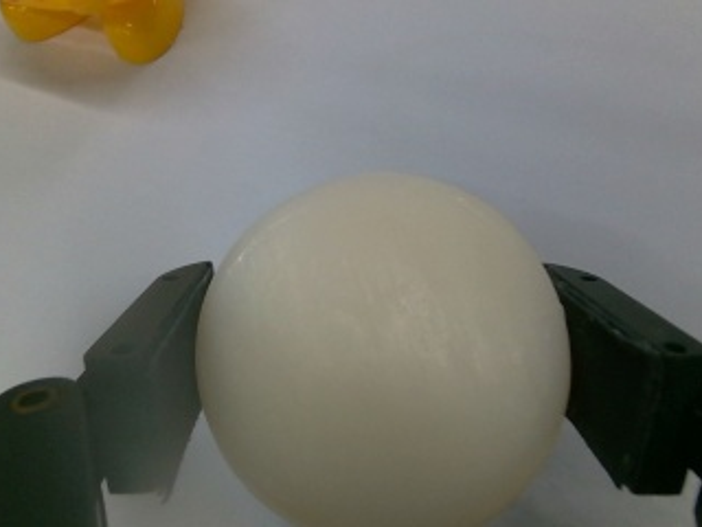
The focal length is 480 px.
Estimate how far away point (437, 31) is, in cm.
18.7
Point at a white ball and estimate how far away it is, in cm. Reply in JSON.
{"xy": [382, 343], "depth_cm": 7.1}
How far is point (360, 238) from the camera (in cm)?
7.7
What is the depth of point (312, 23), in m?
0.20
